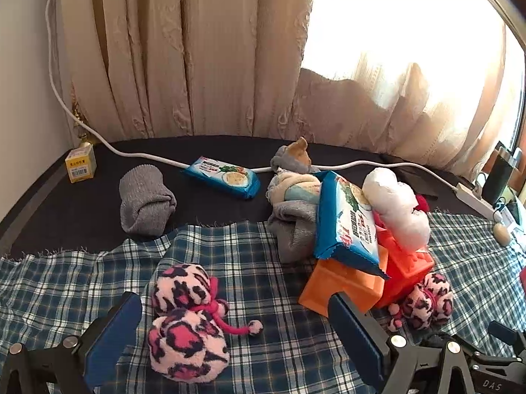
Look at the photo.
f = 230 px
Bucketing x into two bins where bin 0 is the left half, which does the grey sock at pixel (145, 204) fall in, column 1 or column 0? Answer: Column 0
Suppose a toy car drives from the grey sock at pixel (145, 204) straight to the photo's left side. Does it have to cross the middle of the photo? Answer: No
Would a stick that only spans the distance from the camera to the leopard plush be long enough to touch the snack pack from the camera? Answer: No
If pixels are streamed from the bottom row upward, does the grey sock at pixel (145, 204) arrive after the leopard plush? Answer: Yes
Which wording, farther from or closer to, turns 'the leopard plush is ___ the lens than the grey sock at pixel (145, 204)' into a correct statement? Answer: Closer to
